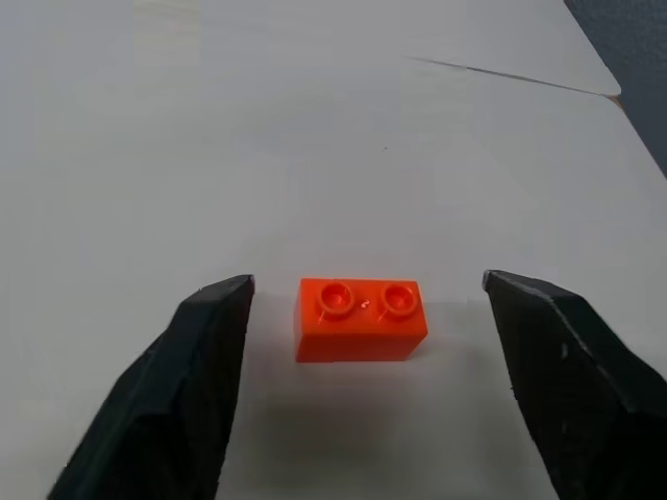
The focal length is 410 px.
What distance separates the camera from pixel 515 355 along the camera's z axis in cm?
8.7

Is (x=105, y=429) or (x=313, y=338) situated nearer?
(x=105, y=429)

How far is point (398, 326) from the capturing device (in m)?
0.11

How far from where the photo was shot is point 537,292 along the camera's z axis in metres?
0.08

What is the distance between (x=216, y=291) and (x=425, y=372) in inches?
2.63

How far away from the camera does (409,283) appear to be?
11.3 centimetres

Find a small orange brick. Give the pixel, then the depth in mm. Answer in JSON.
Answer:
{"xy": [361, 330], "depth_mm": 105}

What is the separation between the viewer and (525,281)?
0.282ft

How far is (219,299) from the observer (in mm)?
79

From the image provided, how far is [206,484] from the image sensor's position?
0.217 feet

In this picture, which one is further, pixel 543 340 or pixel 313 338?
pixel 313 338

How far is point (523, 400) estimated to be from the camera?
8.3cm

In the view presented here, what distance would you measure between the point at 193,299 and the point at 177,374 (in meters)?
0.02

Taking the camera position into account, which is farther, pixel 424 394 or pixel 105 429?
pixel 424 394

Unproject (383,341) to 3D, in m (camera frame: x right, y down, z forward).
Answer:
(0.015, 0.024, 0.109)

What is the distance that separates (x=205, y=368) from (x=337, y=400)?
5.4cm

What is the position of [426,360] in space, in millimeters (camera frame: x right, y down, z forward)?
(29, 32, 120)

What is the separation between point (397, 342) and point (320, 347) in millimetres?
21
